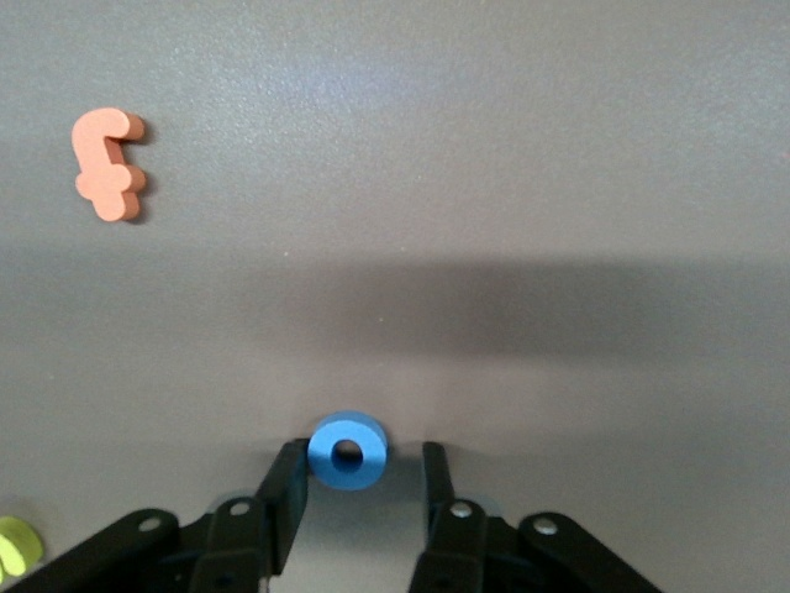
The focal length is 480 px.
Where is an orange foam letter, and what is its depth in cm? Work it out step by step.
Location: (111, 182)
Opposite edges: (107, 108), (110, 220)
Apparent span = sqrt((110 - 107)**2 + (220 - 108)**2) = 112 px
Actual span ~ 3.1 cm
Depth = focal length * actual span / apparent span = 480 * 3.1 / 112 = 13.3 cm
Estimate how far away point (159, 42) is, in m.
0.135
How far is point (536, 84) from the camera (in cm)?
13.2
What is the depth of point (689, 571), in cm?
15.9
